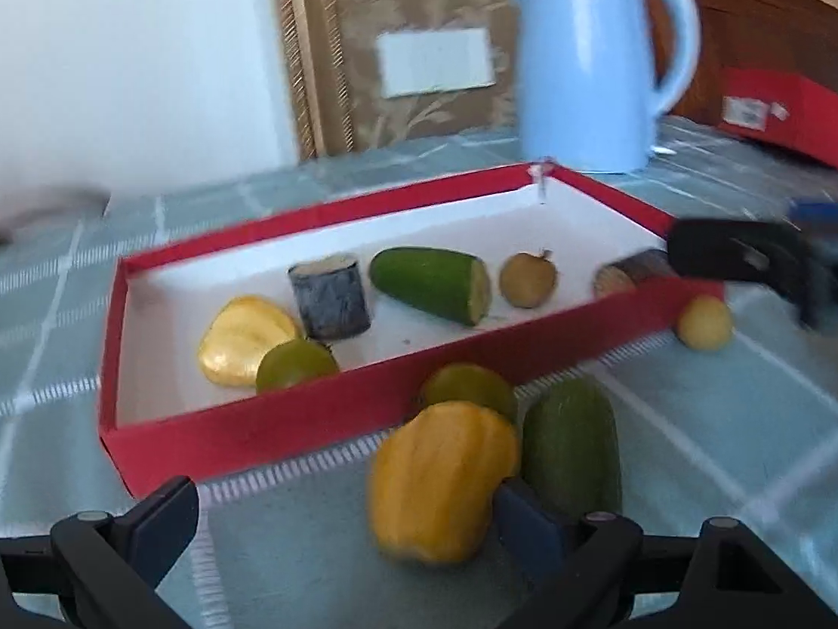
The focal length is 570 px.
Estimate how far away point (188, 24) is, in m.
0.675
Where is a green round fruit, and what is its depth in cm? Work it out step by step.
Position in the image: (300, 359)
Edges: (257, 373), (330, 352)
Span in pixels = sqrt((330 - 257)^2 + (373 - 352)^2) = 76 px
Actual span: about 3.0 cm
Distance = focal length * actual span / span in pixels = 570 * 3.0 / 76 = 22.5 cm
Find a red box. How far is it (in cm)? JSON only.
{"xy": [790, 110], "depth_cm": 49.7}
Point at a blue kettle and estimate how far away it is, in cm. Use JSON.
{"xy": [589, 100], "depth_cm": 49.1}
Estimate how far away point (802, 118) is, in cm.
48.0
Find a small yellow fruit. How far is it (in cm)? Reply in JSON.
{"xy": [707, 322], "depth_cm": 23.2}
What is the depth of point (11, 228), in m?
0.606
